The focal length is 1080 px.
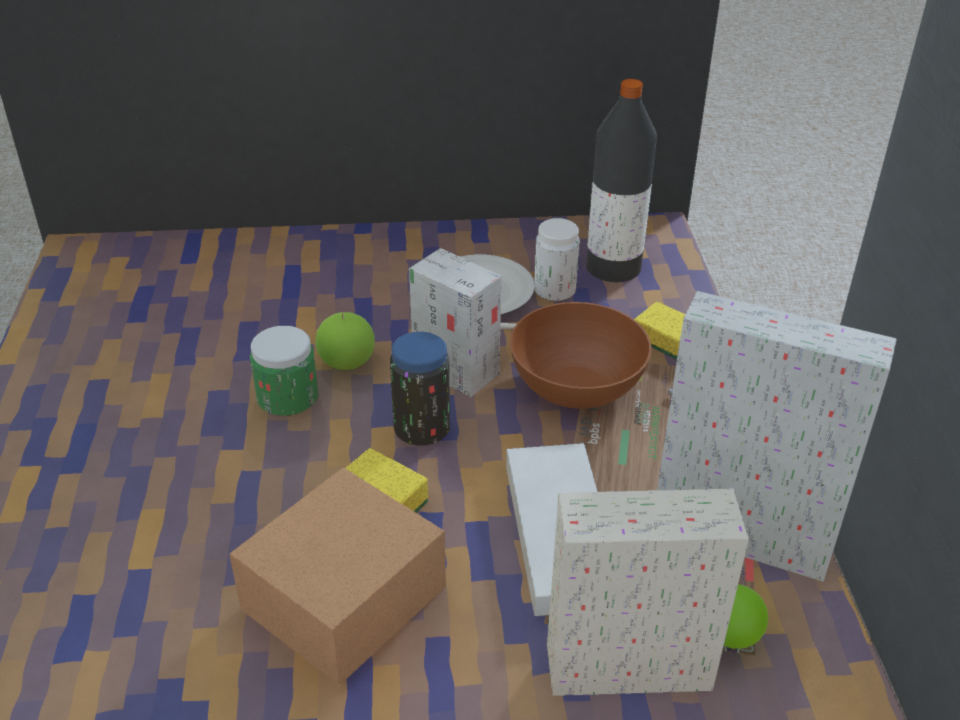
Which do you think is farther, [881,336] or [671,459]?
[671,459]

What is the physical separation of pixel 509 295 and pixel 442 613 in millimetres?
607

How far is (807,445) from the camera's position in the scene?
1.126 metres

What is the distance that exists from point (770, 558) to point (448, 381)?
0.440 meters

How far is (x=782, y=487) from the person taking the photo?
1.172 metres

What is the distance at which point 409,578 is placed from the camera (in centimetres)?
114.3

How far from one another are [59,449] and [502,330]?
2.063ft

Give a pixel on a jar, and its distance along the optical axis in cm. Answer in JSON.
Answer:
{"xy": [420, 388], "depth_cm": 133.3}

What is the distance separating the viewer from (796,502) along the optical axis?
1176mm

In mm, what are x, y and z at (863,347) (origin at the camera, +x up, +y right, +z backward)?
(12, 375, -1060)

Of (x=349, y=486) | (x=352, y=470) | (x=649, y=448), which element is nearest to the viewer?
(x=349, y=486)

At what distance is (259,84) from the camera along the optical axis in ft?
5.444

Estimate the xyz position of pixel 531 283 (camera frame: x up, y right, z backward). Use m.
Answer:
(0.117, 0.079, -1.661)

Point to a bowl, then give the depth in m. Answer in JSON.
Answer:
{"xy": [580, 353], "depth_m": 1.532}

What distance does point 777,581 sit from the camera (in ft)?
4.033

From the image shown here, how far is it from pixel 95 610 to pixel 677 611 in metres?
0.632

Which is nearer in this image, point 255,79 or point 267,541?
point 267,541

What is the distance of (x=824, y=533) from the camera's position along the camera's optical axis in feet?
3.889

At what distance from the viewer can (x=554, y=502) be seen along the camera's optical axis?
4.187 feet
